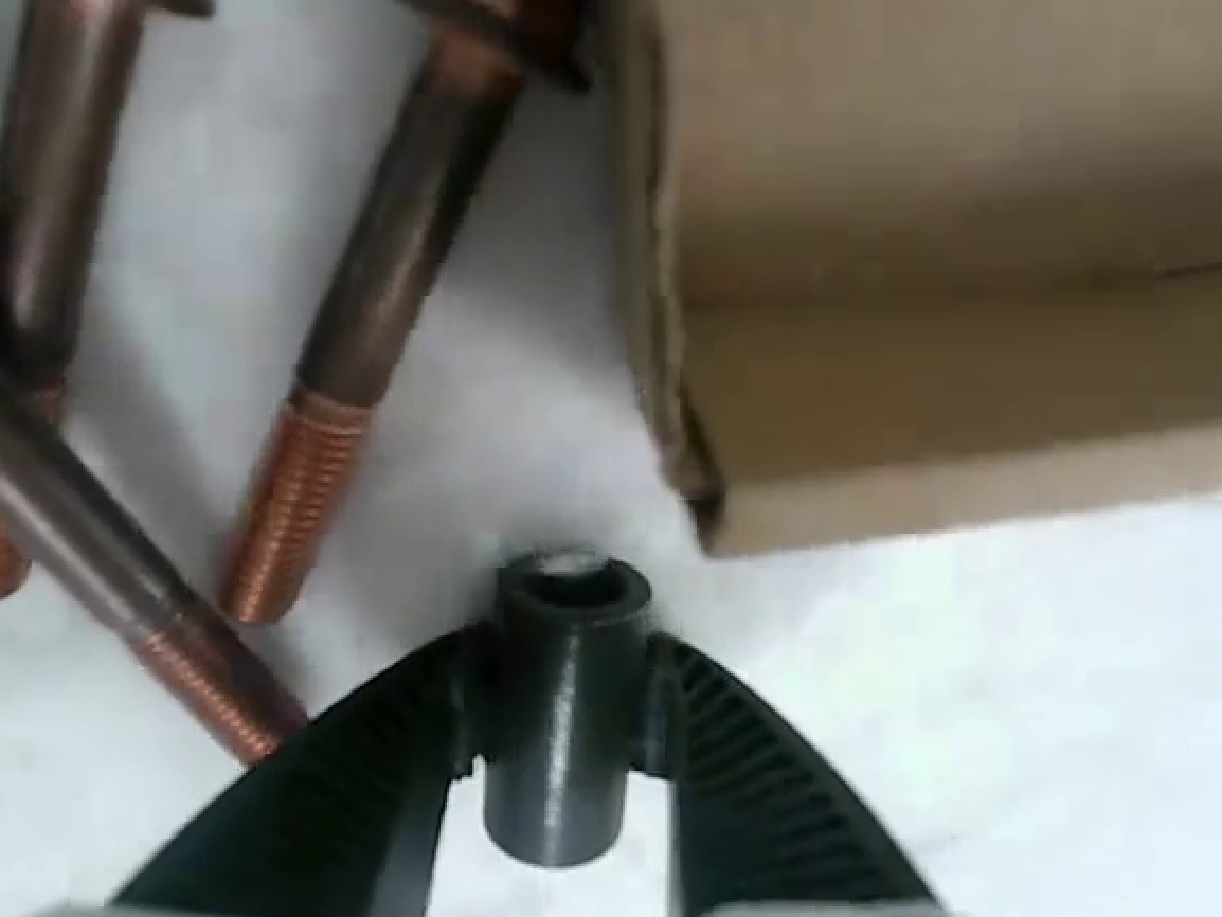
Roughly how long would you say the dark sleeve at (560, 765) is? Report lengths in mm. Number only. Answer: 39
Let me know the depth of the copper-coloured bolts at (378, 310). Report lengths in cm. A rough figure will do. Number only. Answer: 10
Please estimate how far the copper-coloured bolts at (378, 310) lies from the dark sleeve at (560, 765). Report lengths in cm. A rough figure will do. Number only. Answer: 6
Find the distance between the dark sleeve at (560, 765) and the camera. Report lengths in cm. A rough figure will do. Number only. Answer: 11
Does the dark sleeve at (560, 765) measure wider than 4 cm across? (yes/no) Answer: no
